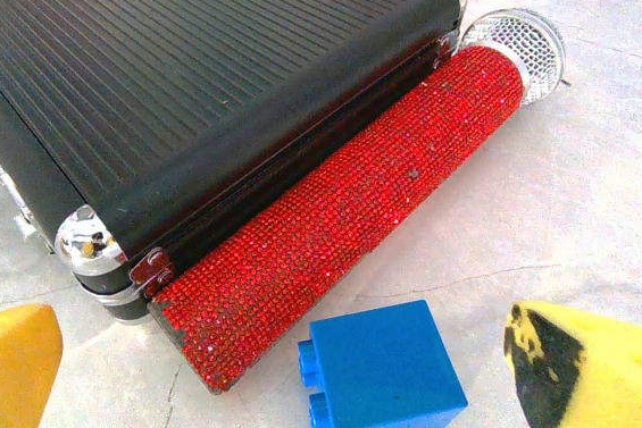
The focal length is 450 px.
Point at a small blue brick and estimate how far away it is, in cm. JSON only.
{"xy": [378, 367], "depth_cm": 13.0}
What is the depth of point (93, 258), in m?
0.130
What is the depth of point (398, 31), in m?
0.188
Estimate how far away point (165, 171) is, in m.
0.141
